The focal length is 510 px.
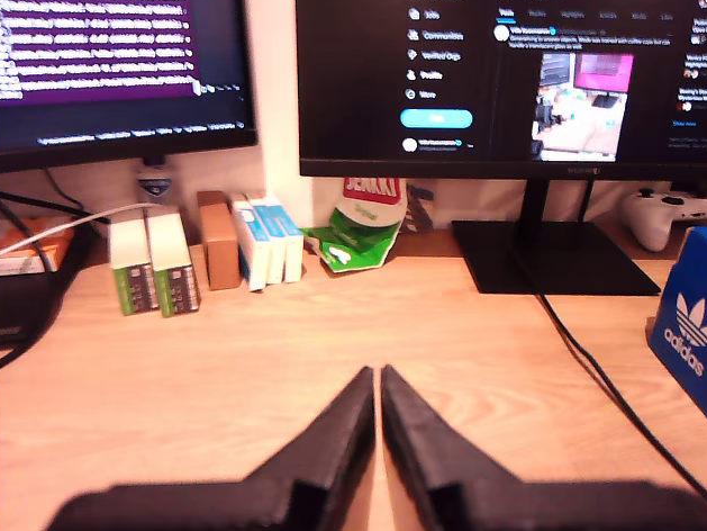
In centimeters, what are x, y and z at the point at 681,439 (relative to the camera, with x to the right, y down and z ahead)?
(22.4, 11.9, 34.2)

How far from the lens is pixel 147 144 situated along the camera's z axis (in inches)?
19.78

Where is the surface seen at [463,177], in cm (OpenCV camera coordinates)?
(10.9, -8.7, 50.0)

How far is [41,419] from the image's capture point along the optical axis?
0.36 meters

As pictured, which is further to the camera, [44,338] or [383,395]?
[44,338]

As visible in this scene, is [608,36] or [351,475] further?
[608,36]

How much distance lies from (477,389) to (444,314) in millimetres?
109

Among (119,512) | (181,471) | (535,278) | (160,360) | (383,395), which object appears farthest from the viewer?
(535,278)

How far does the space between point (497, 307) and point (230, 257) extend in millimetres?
268

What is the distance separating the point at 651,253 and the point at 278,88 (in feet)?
1.58

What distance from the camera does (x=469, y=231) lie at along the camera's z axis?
2.129 feet

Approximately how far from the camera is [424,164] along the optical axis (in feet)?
1.62

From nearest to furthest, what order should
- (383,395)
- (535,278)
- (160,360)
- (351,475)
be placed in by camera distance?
(351,475), (383,395), (160,360), (535,278)

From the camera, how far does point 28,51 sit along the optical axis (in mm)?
421

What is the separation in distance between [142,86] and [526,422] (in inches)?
17.33

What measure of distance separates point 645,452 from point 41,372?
1.452ft

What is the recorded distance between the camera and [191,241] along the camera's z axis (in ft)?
2.08

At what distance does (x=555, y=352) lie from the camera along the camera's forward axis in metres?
0.43

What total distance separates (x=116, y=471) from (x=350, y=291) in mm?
268

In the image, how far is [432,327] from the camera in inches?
18.16

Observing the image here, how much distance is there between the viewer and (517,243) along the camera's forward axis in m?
0.61

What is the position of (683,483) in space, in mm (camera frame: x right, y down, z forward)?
(204, 135, 309)
